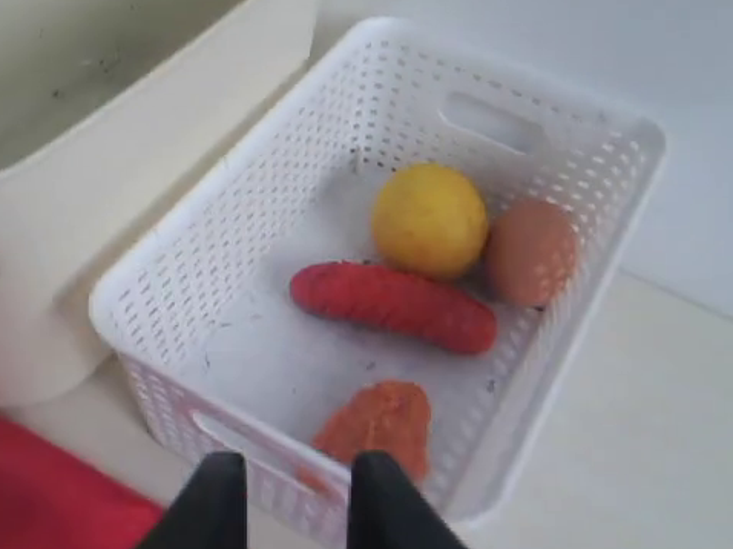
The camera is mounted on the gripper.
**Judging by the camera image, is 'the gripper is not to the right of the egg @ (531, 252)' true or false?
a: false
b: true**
b

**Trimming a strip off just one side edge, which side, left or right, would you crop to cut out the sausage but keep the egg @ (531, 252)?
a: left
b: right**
a

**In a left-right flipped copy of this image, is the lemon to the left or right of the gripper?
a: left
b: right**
a

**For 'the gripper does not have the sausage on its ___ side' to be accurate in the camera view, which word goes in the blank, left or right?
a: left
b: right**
a

